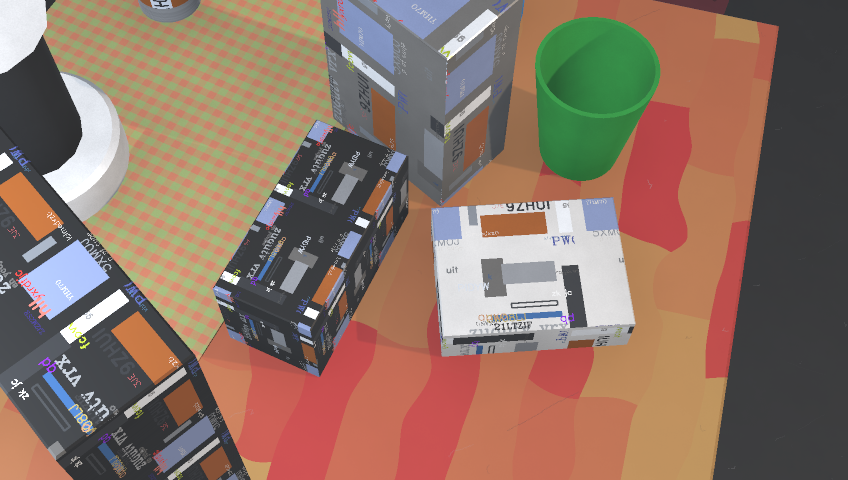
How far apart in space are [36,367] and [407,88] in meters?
0.340

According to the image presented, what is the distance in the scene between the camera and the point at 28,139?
67.2 cm

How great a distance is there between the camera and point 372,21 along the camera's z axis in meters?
0.631

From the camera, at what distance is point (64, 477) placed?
652 millimetres

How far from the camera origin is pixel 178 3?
0.794 meters

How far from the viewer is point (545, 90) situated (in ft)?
2.212

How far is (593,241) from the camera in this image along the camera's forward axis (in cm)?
69.1

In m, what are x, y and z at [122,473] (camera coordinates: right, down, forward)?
(-0.105, 0.081, 0.393)

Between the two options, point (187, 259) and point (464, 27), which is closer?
point (464, 27)

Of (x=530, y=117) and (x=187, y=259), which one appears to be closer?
(x=187, y=259)

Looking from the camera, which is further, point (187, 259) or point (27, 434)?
point (187, 259)

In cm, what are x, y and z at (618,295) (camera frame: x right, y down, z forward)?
(11.6, 3.3, 67.4)

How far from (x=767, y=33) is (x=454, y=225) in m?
0.291

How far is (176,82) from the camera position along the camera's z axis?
2.569ft

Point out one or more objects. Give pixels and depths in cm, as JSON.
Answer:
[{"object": "cup", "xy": [591, 83], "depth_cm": 74.4}]

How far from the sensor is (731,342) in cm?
69.7

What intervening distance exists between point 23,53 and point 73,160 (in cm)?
12.7

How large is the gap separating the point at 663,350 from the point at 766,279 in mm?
851
